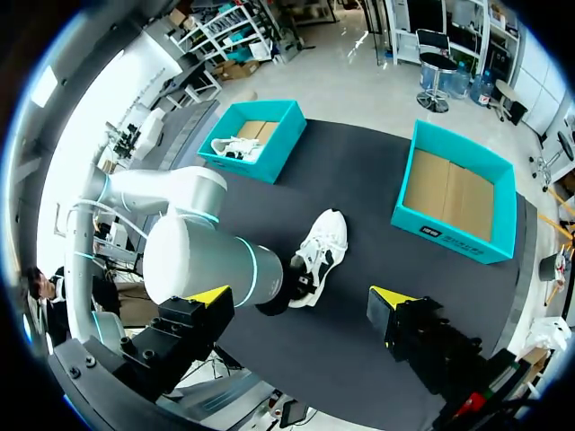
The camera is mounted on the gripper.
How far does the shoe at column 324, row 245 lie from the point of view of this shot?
I'd estimate 48.0 centimetres.
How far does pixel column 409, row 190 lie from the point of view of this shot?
I'd estimate 50.9 centimetres.
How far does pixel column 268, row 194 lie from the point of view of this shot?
I'd estimate 66.9 centimetres.
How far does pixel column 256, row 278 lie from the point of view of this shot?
I'd estimate 22.1 centimetres.
